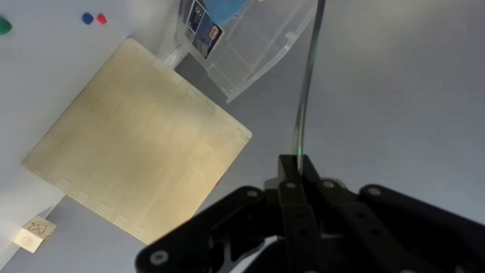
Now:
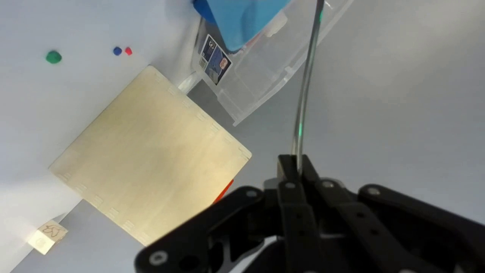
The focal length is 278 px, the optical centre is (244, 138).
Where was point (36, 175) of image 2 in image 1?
[8, 172]
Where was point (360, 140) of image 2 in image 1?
[356, 111]
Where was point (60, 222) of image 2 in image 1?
[46, 217]
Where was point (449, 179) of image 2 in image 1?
[445, 145]
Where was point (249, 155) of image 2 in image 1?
[249, 135]
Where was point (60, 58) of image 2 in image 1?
[9, 27]
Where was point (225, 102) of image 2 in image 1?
[216, 77]
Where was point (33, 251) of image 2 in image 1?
[20, 250]
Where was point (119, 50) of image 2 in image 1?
[90, 17]
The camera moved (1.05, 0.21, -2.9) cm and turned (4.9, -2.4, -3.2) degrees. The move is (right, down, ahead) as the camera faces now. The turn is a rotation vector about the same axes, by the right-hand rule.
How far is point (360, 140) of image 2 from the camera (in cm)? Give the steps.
Match in image 1: (356, 111)
Lens distortion: small
Without the rotation = (356, 111) rotated by (-4.9, 2.4, 3.2) degrees = (370, 141)
Disparity in x = 370 - 360 = 10 px
Pixels from centre = 370 - 244 = 126 px
Depth = (focal length * move right - pixels from centre * move ahead) / disparity = (278 * 1.05 - 126 * (-2.9)) / 10 = (291.9 - (-365.4)) / 10 = 657.3 / 10 = 65.7 cm
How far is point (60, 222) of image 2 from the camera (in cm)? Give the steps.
Match in image 1: (46, 217)
Lens distortion: small
Without the rotation = (46, 217) rotated by (-4.9, 2.4, 3.2) degrees = (53, 230)
Disparity in y = 230 - 222 = 8 px, too small to triangulate
Depth ~ 49.4 cm
